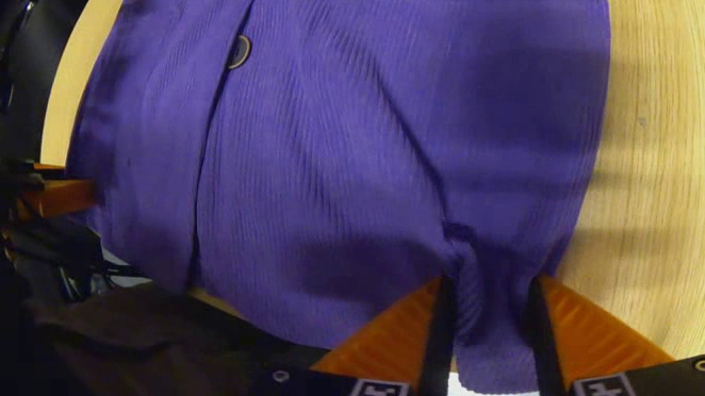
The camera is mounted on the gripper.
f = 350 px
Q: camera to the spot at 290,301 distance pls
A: About 162 millimeters from the camera.
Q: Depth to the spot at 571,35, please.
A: 103 millimeters.
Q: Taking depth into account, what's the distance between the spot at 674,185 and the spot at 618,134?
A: Looks like 37 millimeters.
